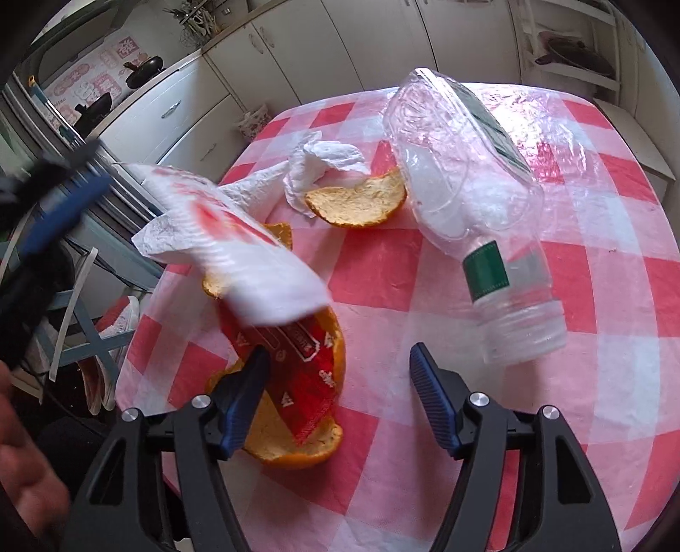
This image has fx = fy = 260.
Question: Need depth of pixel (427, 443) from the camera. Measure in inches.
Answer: 3.9 in.

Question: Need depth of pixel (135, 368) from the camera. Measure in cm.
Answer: 19.7 cm.

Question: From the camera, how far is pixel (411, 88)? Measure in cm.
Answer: 11.3 cm.

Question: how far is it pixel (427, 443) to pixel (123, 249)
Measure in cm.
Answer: 63.8 cm.

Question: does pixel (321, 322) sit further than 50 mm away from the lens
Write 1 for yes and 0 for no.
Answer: 1

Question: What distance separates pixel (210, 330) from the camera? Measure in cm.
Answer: 18.2 cm.

